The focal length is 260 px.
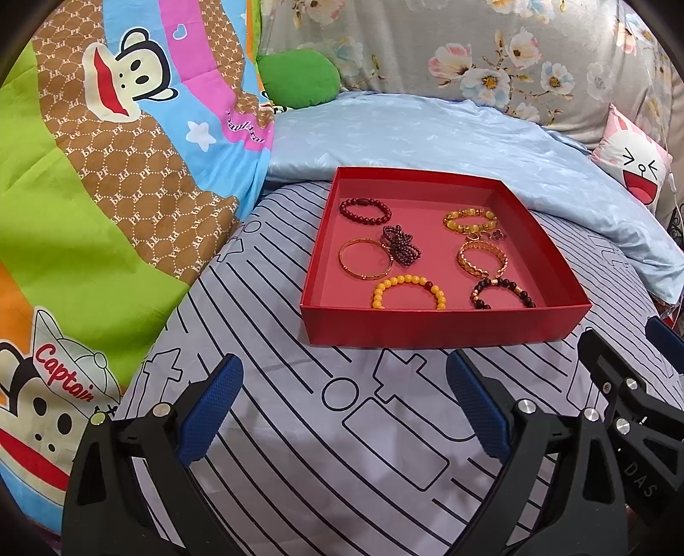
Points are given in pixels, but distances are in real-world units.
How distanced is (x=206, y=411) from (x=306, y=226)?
26.4 cm

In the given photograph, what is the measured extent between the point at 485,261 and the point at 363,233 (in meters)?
0.145

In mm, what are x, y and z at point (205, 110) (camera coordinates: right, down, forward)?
(-240, -295, 349)

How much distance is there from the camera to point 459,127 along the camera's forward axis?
58.0 cm

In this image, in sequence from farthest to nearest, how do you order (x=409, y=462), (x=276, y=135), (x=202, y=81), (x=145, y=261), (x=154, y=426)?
(x=276, y=135), (x=202, y=81), (x=145, y=261), (x=409, y=462), (x=154, y=426)

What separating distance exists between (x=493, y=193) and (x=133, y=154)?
499mm

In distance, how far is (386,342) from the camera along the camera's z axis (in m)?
0.189

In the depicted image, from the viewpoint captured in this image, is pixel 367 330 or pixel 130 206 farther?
pixel 130 206

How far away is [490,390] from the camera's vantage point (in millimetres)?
77

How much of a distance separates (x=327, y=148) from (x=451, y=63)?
32.41 inches

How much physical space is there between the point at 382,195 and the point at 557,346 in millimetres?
289

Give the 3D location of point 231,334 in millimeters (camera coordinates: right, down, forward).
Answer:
(-95, 48, 208)

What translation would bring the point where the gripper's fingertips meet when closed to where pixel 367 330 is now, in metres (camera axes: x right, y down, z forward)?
(0.018, 0.001, 0.047)

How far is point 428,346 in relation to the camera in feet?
0.621

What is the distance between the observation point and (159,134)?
0.257 metres

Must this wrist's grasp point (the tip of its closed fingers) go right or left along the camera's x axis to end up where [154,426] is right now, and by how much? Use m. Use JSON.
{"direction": "left", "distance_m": 0.057}

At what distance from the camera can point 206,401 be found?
0.078m

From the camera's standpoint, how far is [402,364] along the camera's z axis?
7.34 inches

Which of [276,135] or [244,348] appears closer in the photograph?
[244,348]

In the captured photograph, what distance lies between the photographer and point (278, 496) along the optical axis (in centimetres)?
12.0

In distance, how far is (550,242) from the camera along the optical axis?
209 millimetres

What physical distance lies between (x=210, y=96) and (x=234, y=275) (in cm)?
38.5

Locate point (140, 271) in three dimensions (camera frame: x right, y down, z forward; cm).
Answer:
(-23.5, -0.8, 24.0)

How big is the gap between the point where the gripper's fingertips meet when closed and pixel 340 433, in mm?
71

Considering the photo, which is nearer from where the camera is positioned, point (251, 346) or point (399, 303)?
point (251, 346)

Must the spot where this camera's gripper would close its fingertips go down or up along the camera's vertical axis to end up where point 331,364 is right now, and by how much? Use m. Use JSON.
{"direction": "down", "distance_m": 0.030}

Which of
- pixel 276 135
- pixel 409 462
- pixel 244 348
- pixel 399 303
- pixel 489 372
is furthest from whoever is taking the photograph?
pixel 276 135
